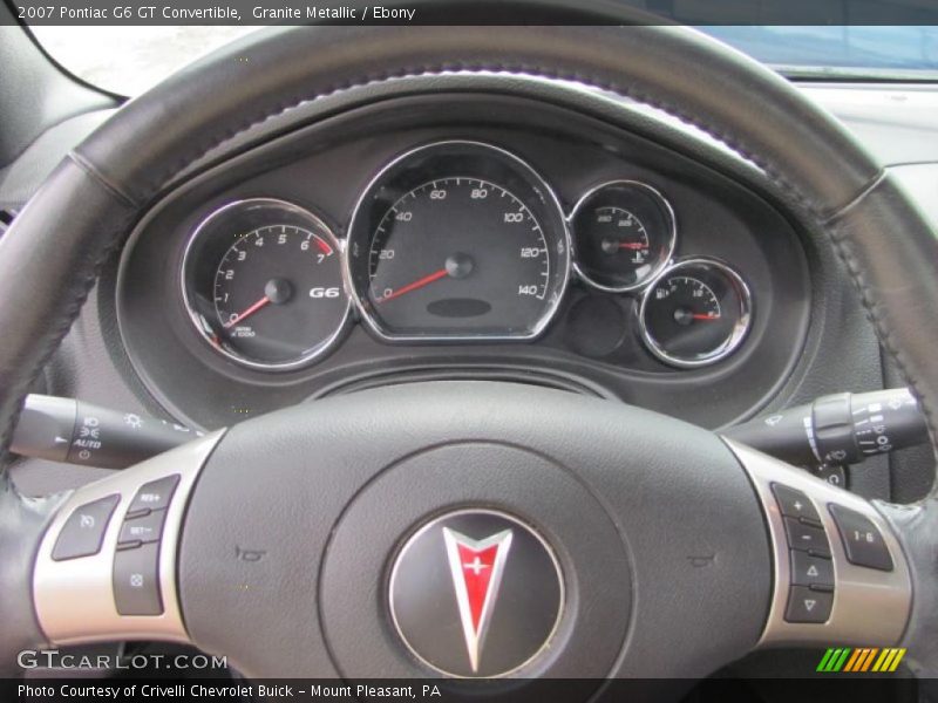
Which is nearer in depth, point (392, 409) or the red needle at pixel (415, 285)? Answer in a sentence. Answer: Looking at point (392, 409) and the red needle at pixel (415, 285), what sits nearer the lens is point (392, 409).
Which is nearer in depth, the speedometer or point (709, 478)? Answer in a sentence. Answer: Looking at the speedometer and point (709, 478), what sits nearer the lens is point (709, 478).
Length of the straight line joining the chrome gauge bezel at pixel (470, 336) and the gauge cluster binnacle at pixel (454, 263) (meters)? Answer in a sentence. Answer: The distance separating the chrome gauge bezel at pixel (470, 336) and the gauge cluster binnacle at pixel (454, 263) is roughly 0.048 meters.
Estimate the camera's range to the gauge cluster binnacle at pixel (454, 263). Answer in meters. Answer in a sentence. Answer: In this image, the depth of the gauge cluster binnacle at pixel (454, 263) is roughly 0.965 meters.
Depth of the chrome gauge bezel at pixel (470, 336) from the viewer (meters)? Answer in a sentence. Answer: In camera coordinates, the chrome gauge bezel at pixel (470, 336) has a depth of 0.950 meters.
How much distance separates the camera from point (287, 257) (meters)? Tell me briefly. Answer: Looking through the camera, point (287, 257) is about 0.969 meters away.
